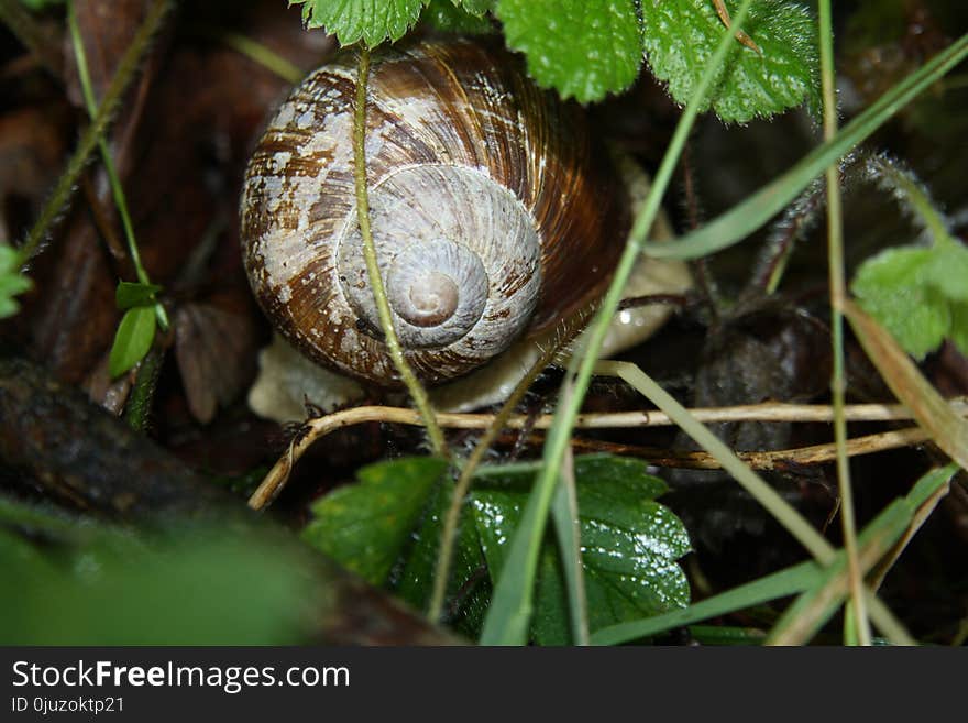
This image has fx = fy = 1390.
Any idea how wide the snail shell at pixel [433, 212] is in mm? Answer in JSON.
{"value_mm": 36}
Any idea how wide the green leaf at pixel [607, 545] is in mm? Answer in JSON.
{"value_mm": 21}
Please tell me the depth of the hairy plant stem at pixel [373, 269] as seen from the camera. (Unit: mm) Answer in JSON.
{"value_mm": 140}
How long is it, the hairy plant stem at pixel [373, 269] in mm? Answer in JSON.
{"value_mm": 41}
